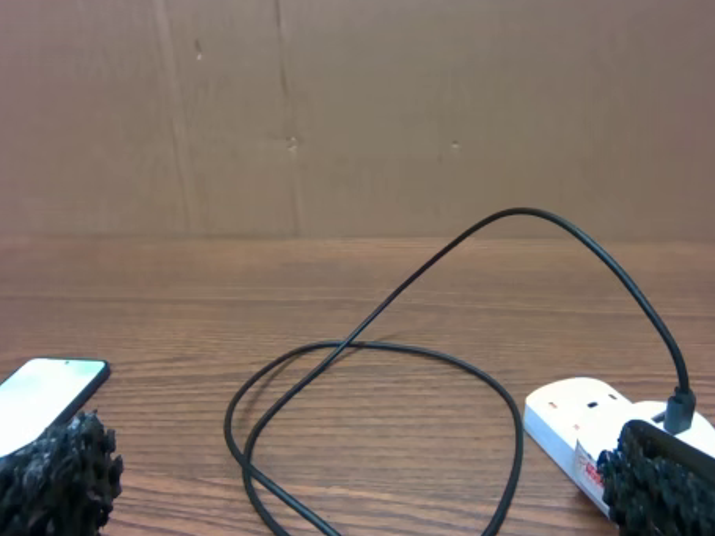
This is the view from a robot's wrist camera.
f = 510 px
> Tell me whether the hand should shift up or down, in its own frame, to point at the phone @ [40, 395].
down
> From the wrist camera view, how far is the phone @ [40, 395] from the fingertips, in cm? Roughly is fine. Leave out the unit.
39
